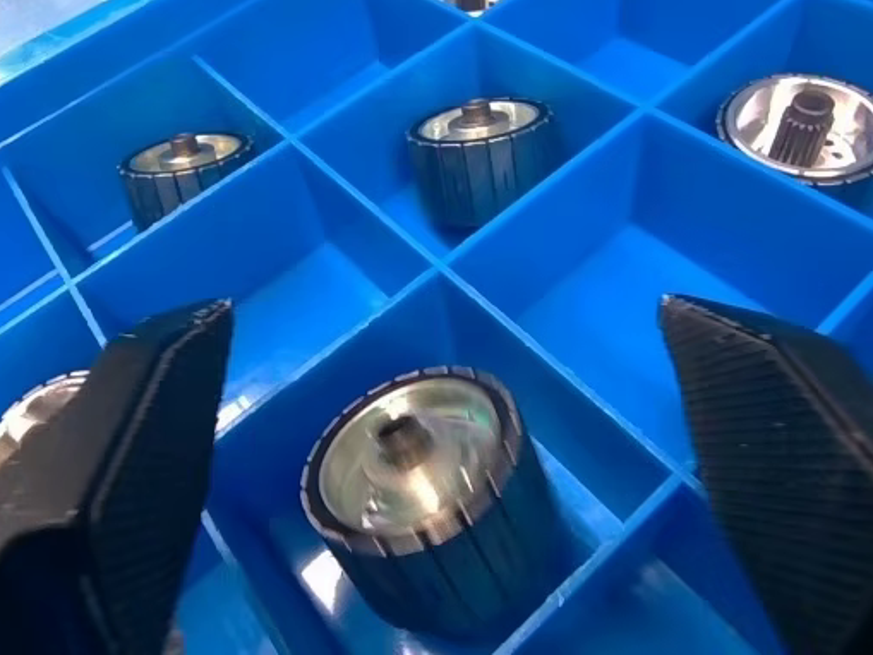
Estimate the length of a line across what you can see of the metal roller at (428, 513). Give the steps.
Real span ≈ 3.5 cm
Endpoints: (338, 559), (538, 459)
Span in pixels = √((538 - 338)² + (559 - 459)²) = 224 px
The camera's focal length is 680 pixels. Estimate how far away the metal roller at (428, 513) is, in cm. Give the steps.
Distance = focal length · real span / span in pixels = 680 · 3.5 / 224 = 10.6 cm
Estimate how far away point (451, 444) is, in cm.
10.9
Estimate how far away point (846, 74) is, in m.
0.160
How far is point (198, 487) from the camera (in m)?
0.082
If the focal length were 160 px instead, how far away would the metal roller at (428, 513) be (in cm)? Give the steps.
Distance = focal length · real span / span in pixels = 160 · 3.5 / 224 = 2.5 cm
